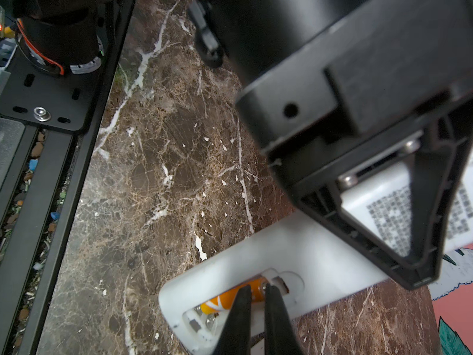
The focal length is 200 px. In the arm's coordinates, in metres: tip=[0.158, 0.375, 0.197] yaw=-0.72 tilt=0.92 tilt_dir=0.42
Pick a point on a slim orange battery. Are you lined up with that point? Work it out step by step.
Slim orange battery: pixel (220, 303)
Going straight down, the gripper lands at: (183, 274)
Error right in the image ≈ -0.009 m (measured in the arm's xy plane; from this camera angle, the point appears right of the landing spot)
Error up in the image ≈ -0.005 m
Image right, in the arm's axes = (cos(yaw), sin(yaw)) = (cos(-0.72), sin(-0.72)) = (0.752, -0.659)
Image up, in the arm's axes = (-sin(yaw), cos(yaw)) = (0.659, 0.752)
Move = error right × image right + error up × image up = -0.009 × (0.752, -0.659) + (-0.005) × (0.659, 0.752) = (-0.010, 0.002) m
Goal = tip + move = (0.158, 0.375) + (-0.010, 0.002) = (0.148, 0.377) m
Distance to move = √((-0.010)² + 0.002²) = 0.010 m
Lined up (within 0.02 m)? 0.010 < 0.02, so yes
